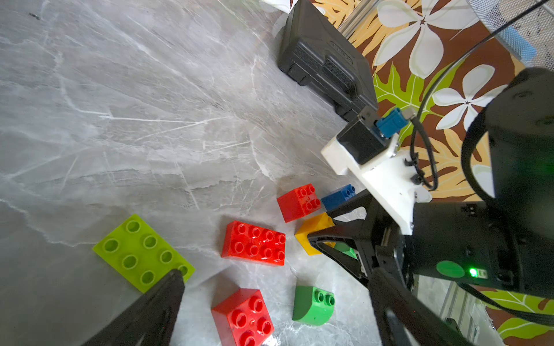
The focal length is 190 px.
Looking at this photo, which side of the yellow brick at (320, 222) holds the lime brick at (133, 249), left or right?
Answer:
left
Which side of the yellow brick at (320, 222) would I tap, left or right as seen in the image, to move it closer to the lime brick at (133, 249)?
Answer:
right
